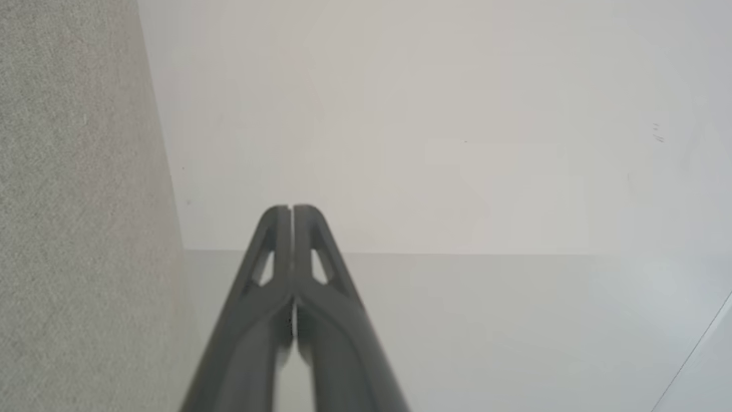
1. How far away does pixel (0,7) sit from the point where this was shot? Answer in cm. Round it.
17 centimetres.
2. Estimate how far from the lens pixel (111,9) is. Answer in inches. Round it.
11 inches.
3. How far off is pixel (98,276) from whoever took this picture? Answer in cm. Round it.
28 centimetres.
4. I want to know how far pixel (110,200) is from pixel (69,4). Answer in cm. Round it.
12 centimetres.
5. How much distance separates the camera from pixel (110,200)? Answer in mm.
293 millimetres.
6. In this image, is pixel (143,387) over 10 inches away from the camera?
Yes.
